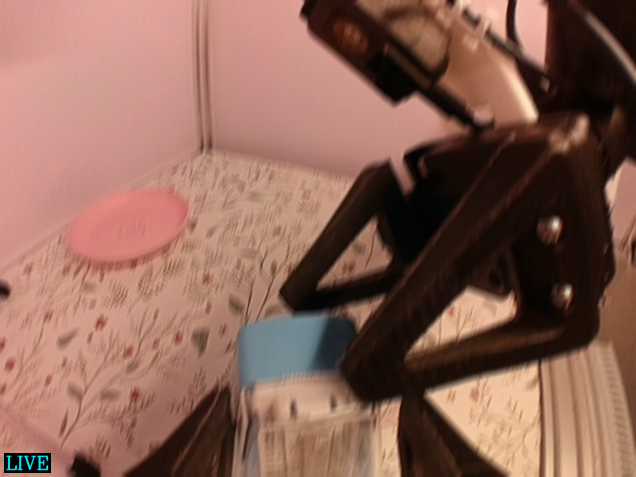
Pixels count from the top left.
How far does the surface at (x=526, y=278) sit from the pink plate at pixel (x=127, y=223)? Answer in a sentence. A string stretched from the pink plate at pixel (x=127, y=223) to the surface at (x=526, y=278) would measure 0.532 meters.
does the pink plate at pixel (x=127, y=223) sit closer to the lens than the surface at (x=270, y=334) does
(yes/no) no
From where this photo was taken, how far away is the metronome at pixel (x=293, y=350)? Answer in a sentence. The distance from the camera to the metronome at pixel (x=293, y=350) is 0.087 meters.
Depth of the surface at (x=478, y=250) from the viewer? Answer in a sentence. The range from the camera to the surface at (x=478, y=250) is 0.071 meters.
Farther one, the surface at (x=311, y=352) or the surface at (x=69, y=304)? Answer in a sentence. Comparing how far the surface at (x=311, y=352) and the surface at (x=69, y=304) are from the camera, the farther is the surface at (x=69, y=304).
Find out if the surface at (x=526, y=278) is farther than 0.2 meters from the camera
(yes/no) no
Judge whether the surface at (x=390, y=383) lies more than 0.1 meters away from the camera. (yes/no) no
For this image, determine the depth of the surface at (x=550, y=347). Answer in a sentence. Judging by eye, the surface at (x=550, y=347) is 0.076 meters from the camera.
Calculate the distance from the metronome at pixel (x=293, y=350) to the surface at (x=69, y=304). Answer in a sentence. Measured in 3D, the distance from the metronome at pixel (x=293, y=350) to the surface at (x=69, y=304) is 0.390 meters.
